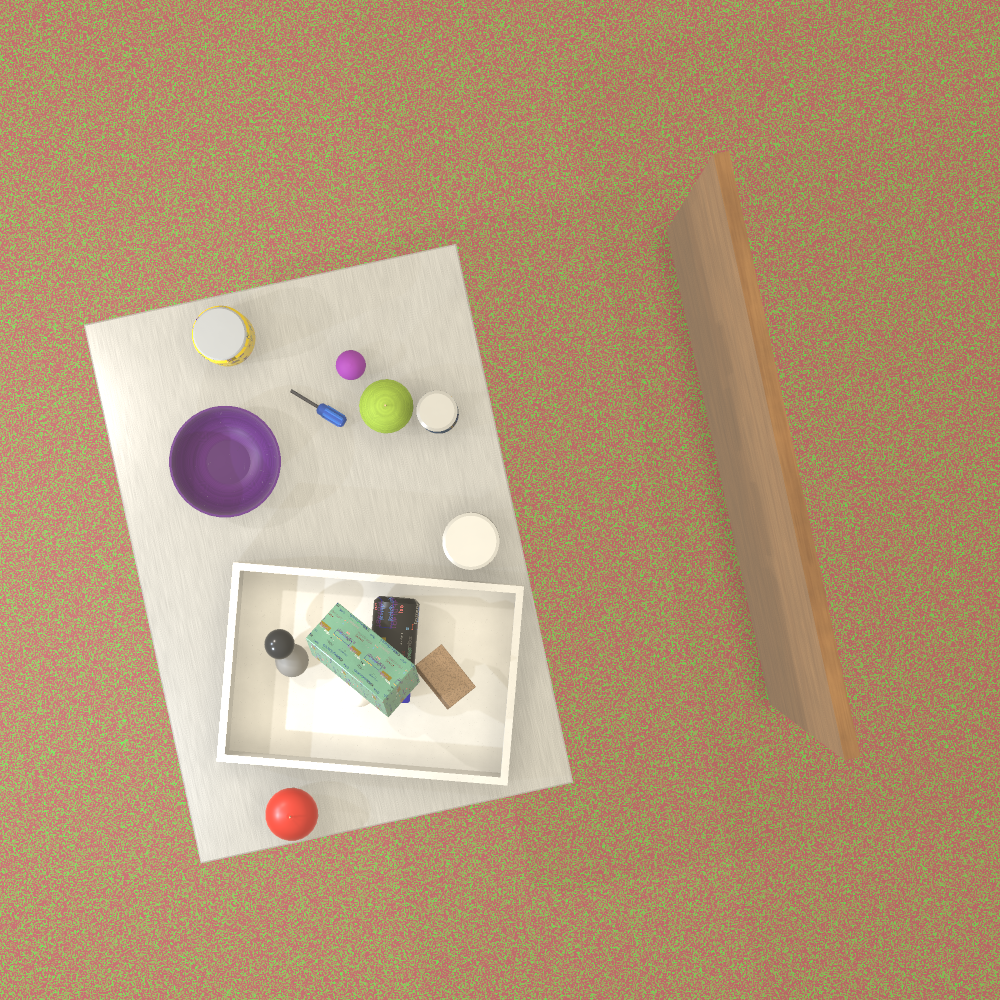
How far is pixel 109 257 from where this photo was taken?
16.898 ft

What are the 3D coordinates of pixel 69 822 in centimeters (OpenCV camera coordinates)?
(-66.6, 49.9, 515.0)

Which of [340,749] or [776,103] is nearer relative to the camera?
[340,749]

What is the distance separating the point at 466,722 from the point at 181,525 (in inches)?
18.05

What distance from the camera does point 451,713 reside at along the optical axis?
14.451ft

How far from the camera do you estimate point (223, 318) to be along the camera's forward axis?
14.035 ft

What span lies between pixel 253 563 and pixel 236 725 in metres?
0.22

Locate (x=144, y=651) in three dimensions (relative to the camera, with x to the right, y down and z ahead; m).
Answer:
(-0.550, 0.234, 5.150)

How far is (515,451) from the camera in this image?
16.897 feet

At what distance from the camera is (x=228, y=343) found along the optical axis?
427.8 centimetres

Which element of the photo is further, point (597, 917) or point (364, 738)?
point (597, 917)

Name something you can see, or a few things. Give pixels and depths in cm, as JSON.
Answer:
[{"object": "jar", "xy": [223, 336], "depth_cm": 427.8}, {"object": "screwdriver", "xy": [325, 411], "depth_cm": 439.1}]

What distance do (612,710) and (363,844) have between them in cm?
43.7

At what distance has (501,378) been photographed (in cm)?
515.0

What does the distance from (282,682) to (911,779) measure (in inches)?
47.34

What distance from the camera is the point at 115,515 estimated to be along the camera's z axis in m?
5.15

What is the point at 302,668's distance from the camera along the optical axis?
437.0 centimetres

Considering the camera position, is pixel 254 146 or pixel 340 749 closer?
pixel 340 749
